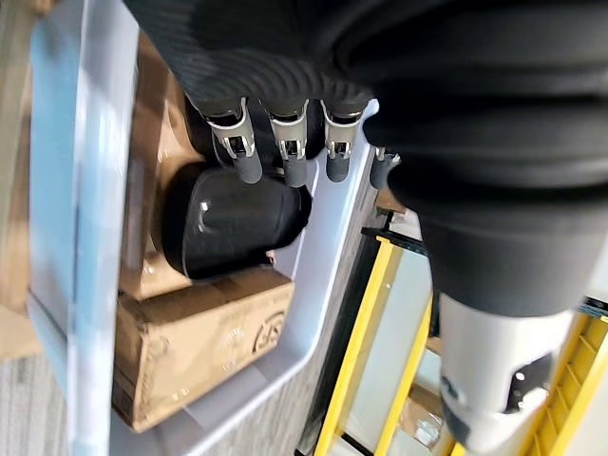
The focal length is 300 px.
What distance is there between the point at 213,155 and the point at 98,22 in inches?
6.20

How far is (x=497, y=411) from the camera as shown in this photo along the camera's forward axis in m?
0.068

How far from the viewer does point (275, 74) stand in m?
0.083

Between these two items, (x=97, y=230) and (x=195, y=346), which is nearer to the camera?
(x=97, y=230)

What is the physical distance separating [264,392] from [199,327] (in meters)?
0.166

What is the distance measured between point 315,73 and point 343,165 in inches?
3.67

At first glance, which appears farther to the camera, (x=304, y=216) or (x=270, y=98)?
(x=304, y=216)

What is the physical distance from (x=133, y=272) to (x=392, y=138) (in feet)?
1.125

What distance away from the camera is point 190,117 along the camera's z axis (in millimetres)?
305

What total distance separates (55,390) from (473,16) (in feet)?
3.122

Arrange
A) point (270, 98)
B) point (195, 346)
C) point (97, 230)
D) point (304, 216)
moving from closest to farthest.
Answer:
point (270, 98) → point (97, 230) → point (195, 346) → point (304, 216)

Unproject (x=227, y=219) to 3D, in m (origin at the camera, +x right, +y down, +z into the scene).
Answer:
(-0.107, -0.033, 0.384)

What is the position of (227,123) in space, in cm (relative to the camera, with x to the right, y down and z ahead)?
(-3.5, -5.1, 12.4)

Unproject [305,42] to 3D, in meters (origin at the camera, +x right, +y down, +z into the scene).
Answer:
(-0.001, -0.043, 0.064)

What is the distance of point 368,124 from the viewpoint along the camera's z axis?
0.068m

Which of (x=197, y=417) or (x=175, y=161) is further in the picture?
(x=197, y=417)

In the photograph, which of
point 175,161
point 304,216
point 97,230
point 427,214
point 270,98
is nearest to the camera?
point 427,214

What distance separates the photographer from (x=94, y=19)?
0.582 feet

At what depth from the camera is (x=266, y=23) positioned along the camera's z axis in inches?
2.54

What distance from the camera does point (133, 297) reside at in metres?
0.335

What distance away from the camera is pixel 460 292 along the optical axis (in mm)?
64

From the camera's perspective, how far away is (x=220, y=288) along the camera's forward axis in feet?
1.348

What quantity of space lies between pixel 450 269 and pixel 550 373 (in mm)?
35
